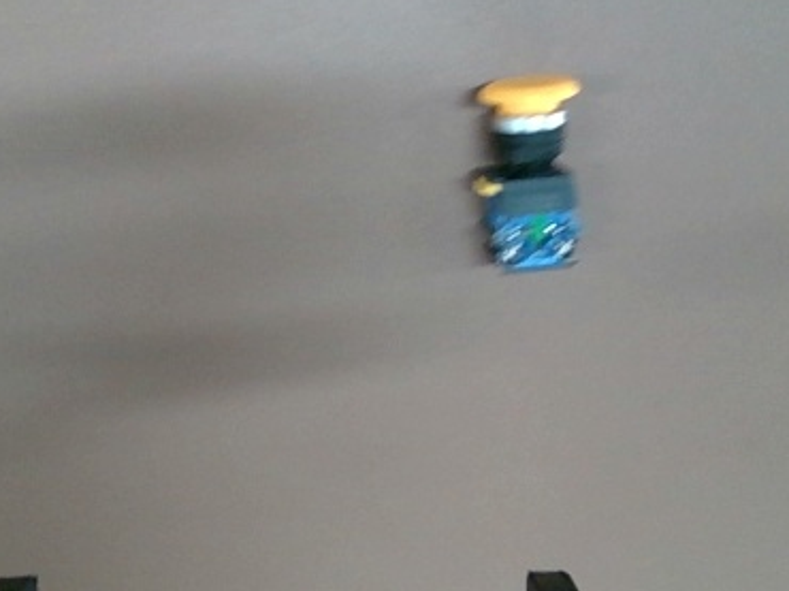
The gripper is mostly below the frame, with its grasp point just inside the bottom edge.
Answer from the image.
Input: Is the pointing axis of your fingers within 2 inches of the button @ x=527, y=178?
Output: No.
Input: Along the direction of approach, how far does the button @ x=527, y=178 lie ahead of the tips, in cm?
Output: 18.2 centimetres.
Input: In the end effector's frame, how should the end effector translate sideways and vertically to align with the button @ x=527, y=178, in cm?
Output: Right 9.0 centimetres, up 8.3 centimetres.
